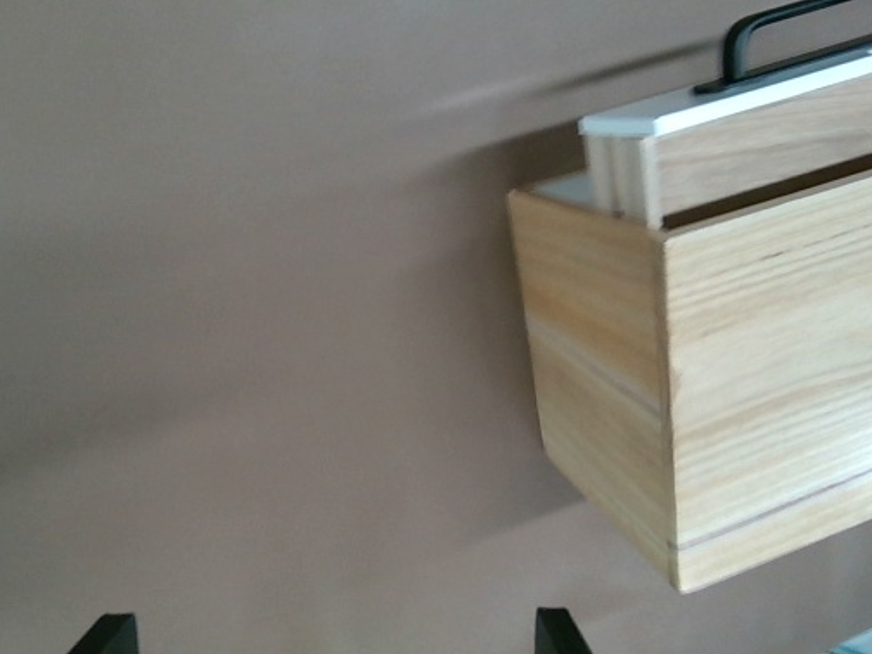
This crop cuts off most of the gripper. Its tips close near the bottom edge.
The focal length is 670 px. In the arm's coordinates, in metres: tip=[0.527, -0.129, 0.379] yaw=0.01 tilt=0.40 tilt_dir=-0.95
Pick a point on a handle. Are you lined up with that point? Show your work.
Handle: pixel (736, 76)
Where the gripper would land: (247, 257)
Error right in the image ≈ 0.271 m
Error up in the image ≈ 0.120 m
Image right, in the arm's axes = (cos(yaw), sin(yaw)) = (cos(0.01), sin(0.01)) = (1.000, 0.010)
Image up, in the arm's axes = (-sin(yaw), cos(yaw)) = (-0.010, 1.000)
Move = error right × image right + error up × image up = 0.271 × (1.000, 0.010) + 0.120 × (-0.010, 1.000) = (0.270, 0.123) m
New position = tip + move = (0.527, -0.129) + (0.270, 0.123) = (0.797, -0.006) m
Distance to move = √(0.270² + 0.123²) = 0.297 m
Lined up (within 0.02 m)? 0.297 ≥ 0.02, so no
